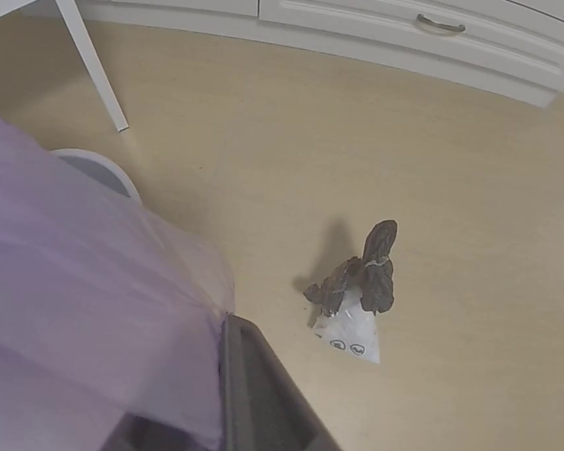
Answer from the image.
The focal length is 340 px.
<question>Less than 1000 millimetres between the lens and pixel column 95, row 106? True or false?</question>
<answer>True</answer>
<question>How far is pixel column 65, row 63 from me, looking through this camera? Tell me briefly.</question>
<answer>Approximately 688 millimetres.</answer>
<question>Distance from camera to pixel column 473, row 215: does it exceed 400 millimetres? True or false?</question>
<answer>True</answer>
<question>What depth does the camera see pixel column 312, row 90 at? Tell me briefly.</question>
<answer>Somewhere near 726 millimetres.</answer>
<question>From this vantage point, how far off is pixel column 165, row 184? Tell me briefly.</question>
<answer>Roughly 613 millimetres.</answer>
